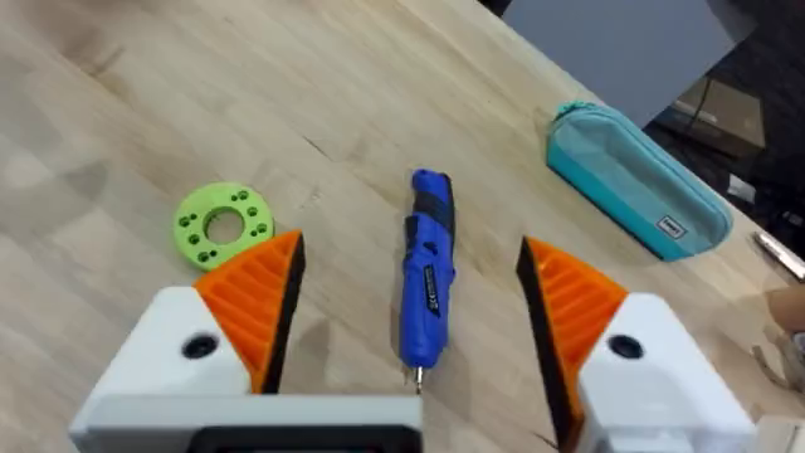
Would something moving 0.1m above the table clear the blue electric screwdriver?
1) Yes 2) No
1
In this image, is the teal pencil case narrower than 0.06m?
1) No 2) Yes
1
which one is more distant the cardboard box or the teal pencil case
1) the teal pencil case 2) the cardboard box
2
